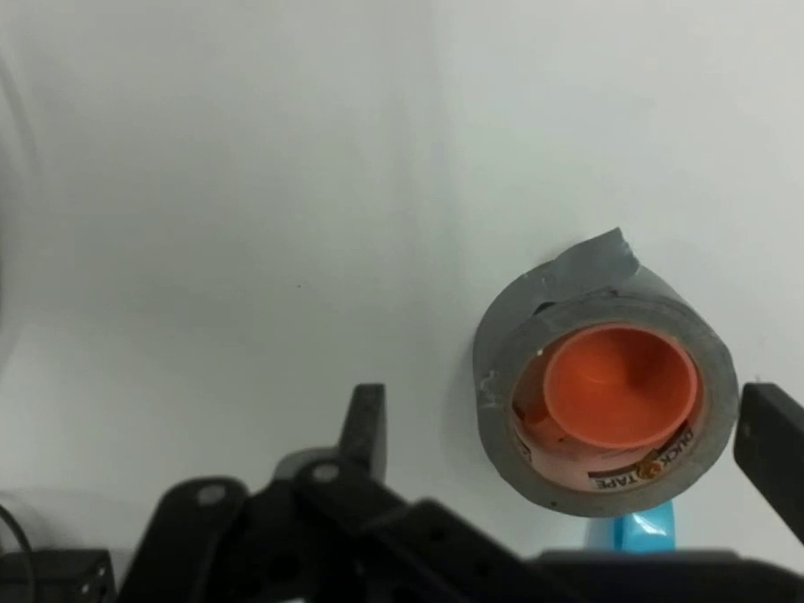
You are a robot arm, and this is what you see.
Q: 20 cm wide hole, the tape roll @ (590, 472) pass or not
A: Yes.
